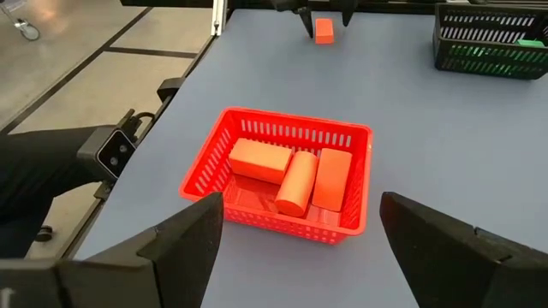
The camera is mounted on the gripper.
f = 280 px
Between the orange cylinder @ [297, 184] and the red tray @ [295, 132], the end-of-arm tool is nearest to the orange cylinder.
